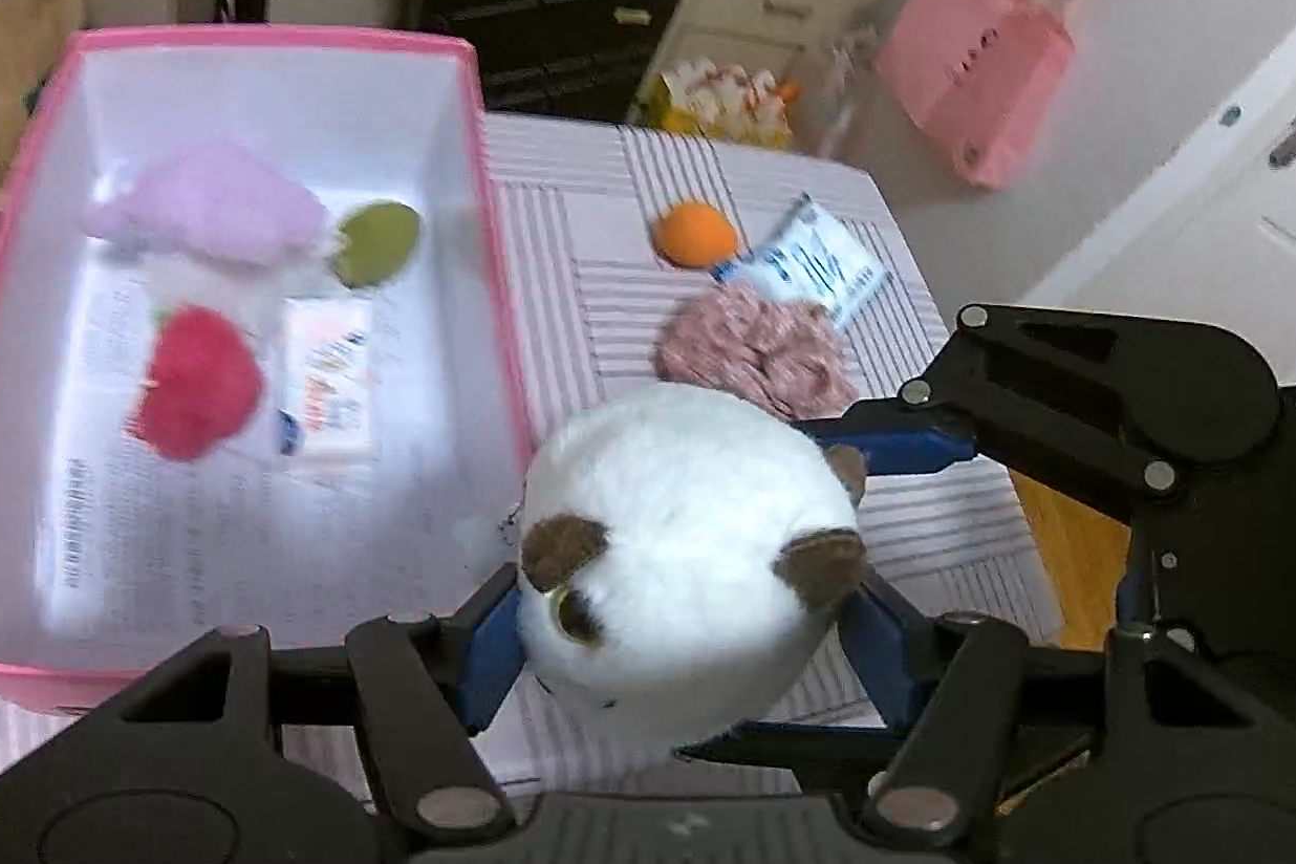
Q: Is the round white plush toy's width under 4 centimetres? True or false?
A: false
Q: Please give distance of the black suitcase at <560, 14> from the lilac plush at <202, 201>.
A: 72.8 centimetres
Q: Which is closer to where the photo was taken from, the tissue pack or the lilac plush at <202, 201>?
A: the lilac plush
Q: Determine whether the black suitcase or the pink box is closer to the camera.
A: the pink box
Q: Which object lies further away from the lens, the round white plush toy or the striped table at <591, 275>?
A: the striped table
Q: What's the range from the camera to the orange ball?
A: 44.5 centimetres
Q: Find the distance between the white packet and the camera.
A: 48.7 centimetres
